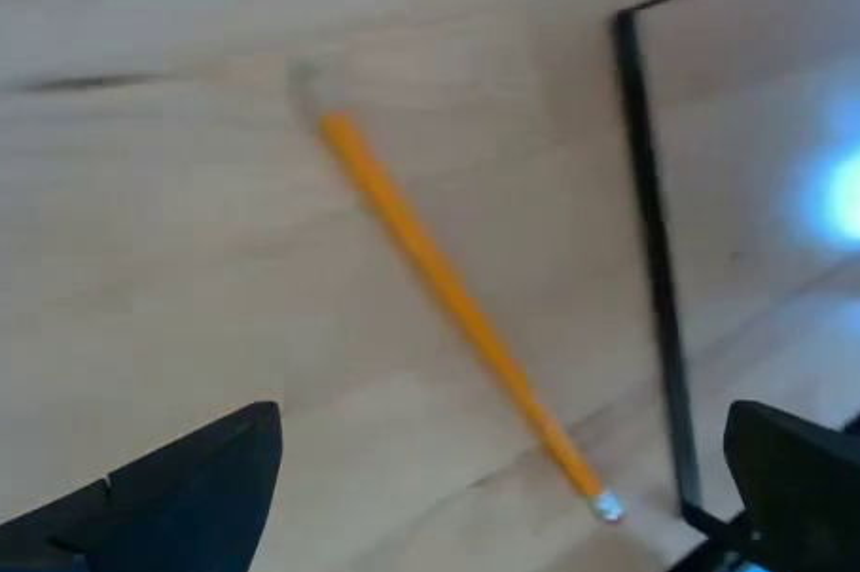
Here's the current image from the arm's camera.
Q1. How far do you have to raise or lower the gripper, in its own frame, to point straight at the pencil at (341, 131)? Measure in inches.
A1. 1.9 in up

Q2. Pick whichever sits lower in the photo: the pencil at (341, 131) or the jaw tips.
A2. the jaw tips

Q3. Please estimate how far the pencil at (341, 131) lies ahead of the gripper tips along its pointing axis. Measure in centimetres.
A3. 7.1 cm

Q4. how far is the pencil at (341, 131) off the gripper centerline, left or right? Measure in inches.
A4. 1.4 in to the left

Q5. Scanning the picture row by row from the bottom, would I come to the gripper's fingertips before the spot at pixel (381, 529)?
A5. no

